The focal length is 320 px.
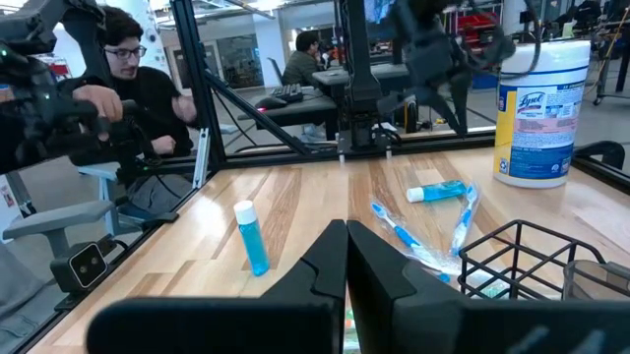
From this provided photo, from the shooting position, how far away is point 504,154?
0.524 metres

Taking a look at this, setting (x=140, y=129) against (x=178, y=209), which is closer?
(x=178, y=209)

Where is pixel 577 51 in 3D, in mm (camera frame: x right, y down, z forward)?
(358, -174, 435)

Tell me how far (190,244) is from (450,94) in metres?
0.425

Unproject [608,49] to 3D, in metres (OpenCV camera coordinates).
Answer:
(4.014, -1.764, 4.359)

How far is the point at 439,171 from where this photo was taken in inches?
24.54

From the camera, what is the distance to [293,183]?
65.3cm

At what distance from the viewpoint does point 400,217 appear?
0.478 metres

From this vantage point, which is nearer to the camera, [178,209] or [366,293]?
[366,293]

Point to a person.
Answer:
[129, 80]

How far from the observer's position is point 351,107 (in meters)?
0.692

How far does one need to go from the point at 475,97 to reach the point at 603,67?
1.622 meters

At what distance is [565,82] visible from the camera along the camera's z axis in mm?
440

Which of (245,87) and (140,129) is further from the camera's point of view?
(245,87)

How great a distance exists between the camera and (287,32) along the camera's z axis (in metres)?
4.353

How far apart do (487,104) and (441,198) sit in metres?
4.979

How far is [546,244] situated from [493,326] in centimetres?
43.1

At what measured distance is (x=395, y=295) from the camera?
60mm
